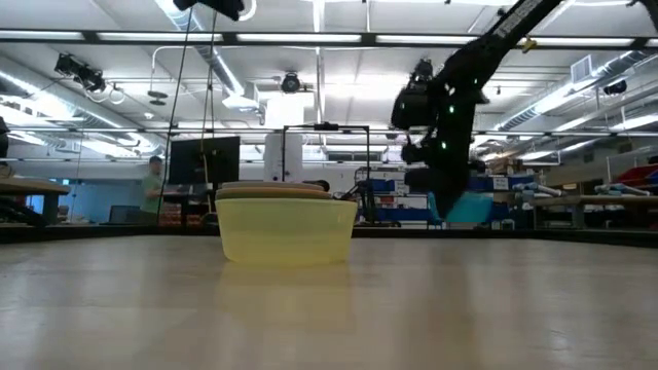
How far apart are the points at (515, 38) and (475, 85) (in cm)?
8.5
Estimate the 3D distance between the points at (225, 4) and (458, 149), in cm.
42.2
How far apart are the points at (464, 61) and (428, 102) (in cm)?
8.0
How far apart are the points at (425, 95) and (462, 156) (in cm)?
12.3
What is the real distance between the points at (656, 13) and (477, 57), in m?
0.206
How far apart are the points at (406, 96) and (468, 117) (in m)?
0.112
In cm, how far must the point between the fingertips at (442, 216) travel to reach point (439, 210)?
1.6
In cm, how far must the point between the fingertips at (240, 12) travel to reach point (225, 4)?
2.8
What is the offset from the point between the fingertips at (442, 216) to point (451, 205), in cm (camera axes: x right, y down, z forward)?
0.9, -2.2, -2.3
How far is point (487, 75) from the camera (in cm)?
54.4
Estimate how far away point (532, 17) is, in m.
0.492
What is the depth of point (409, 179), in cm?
53.5
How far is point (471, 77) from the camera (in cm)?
51.5
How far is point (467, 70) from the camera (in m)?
0.513
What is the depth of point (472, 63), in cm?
51.7
